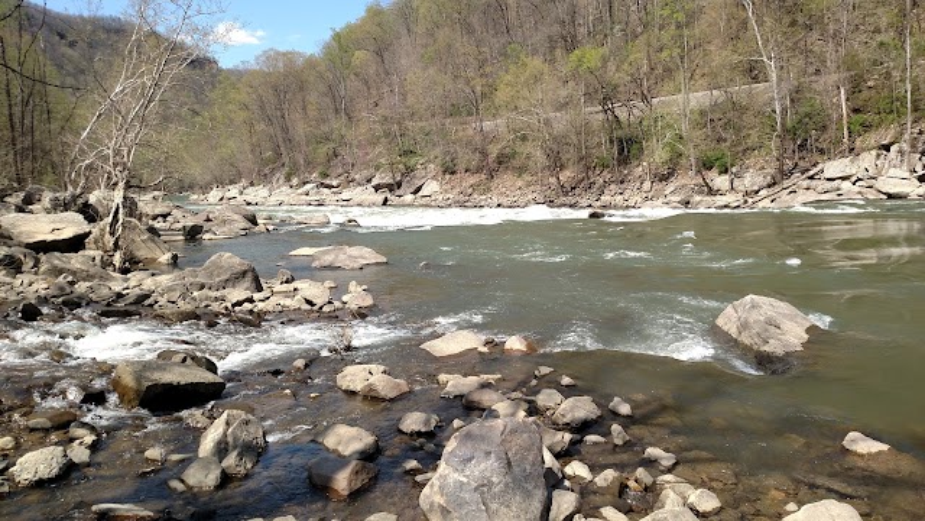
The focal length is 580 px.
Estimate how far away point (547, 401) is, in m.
6.77
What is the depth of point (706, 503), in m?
4.70
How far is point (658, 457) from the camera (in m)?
5.50
